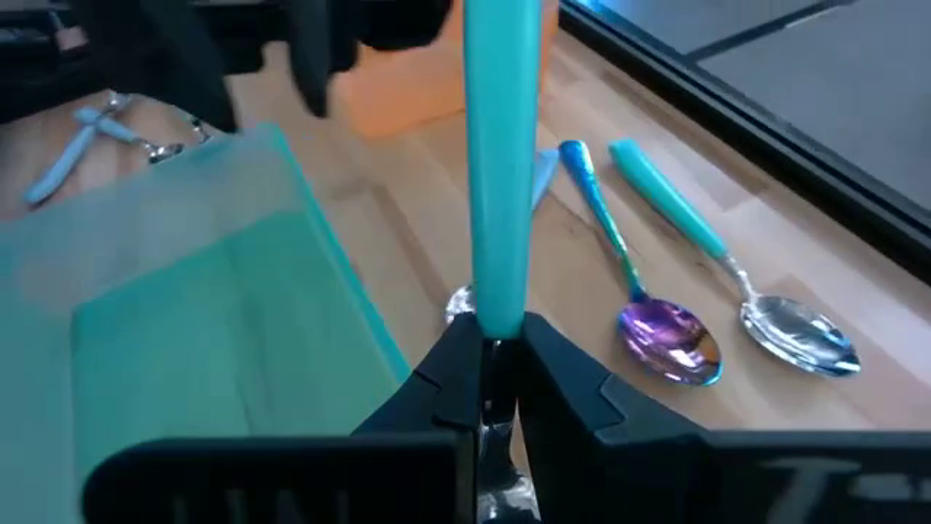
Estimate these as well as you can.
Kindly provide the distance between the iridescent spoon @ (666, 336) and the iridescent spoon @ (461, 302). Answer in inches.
4.4
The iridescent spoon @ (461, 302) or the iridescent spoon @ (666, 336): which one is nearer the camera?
iridescent spoon @ (666, 336)
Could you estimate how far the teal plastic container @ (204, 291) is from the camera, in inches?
12.2
